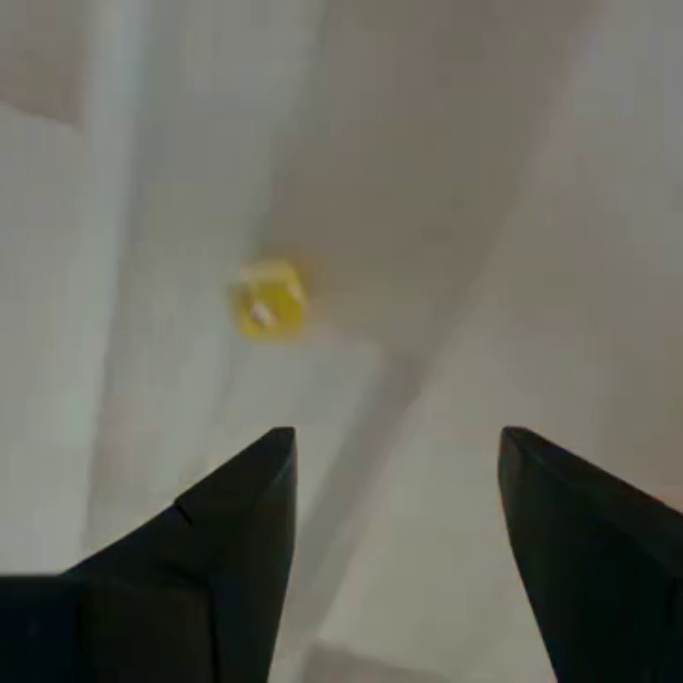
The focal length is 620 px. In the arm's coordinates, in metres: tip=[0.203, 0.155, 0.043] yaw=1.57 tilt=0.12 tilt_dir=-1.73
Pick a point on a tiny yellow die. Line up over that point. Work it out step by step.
Tiny yellow die: at (268, 300)
Spot straight below the gripper: (399, 363)
Offset right in the image ≈ -0.032 m
Offset up in the image ≈ 0.016 m
Image right, in the arm's axes = (cos(yaw), sin(yaw)) = (cos(1.57), sin(1.57)) = (0.001, 1.000)
Image up, in the arm's axes = (-sin(yaw), cos(yaw)) = (-1.000, 0.001)
Move = offset right × image right + offset up × image up = -0.032 × (0.001, 1.000) + 0.016 × (-1.000, 0.001) = (-0.016, -0.032) m
New position = tip + move = (0.203, 0.155) + (-0.016, -0.032) = (0.187, 0.123) m
Length of the move = √((-0.016)² + (-0.032)²) = 0.036 m
Lined up to begin with (within 0.02 m)? 0.036 ≥ 0.02, so no
